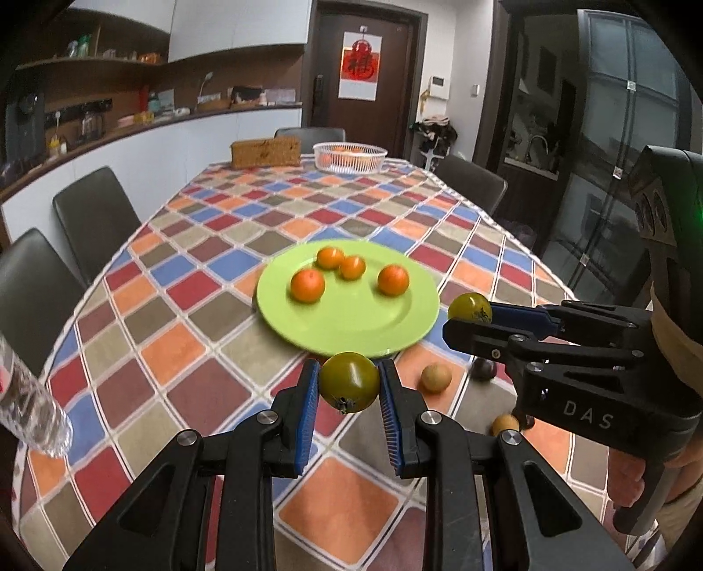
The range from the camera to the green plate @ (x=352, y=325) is 29.3 cm.
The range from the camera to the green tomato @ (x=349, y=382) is 10.2 cm.
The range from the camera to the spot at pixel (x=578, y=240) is 100.1 cm.
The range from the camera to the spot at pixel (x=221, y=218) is 50.0 cm.
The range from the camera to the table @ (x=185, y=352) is 24.5 cm.
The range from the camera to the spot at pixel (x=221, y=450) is 6.4 cm.
